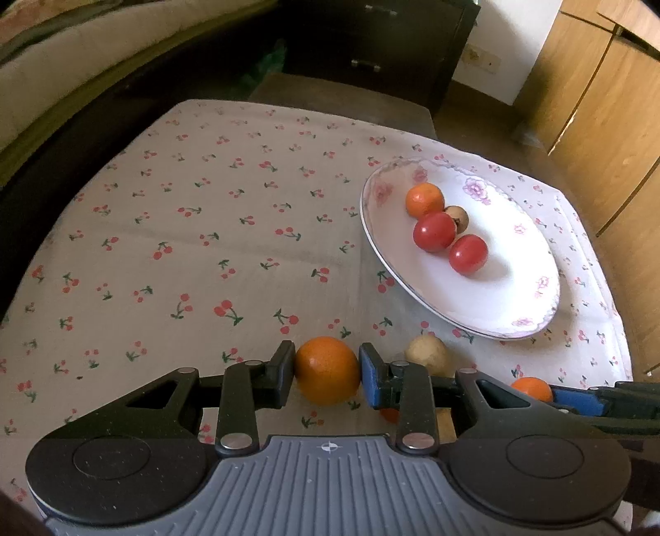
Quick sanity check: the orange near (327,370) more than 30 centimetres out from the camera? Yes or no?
No
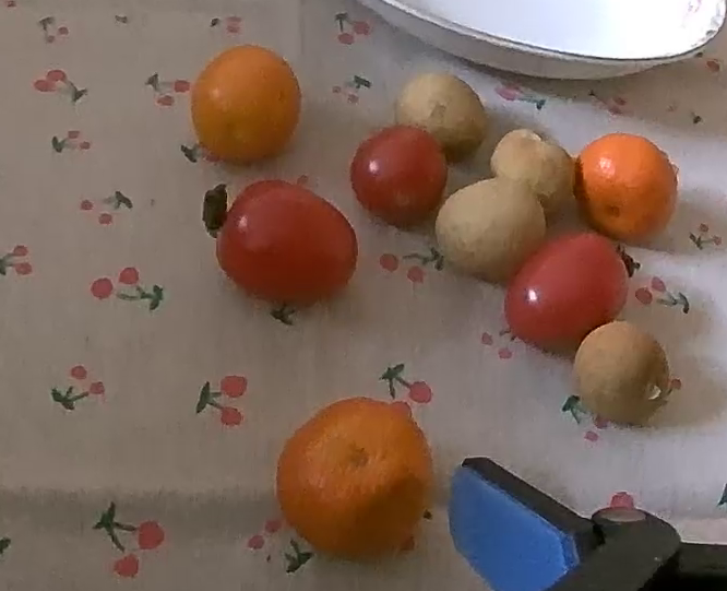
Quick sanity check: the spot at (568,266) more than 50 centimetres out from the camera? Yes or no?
No
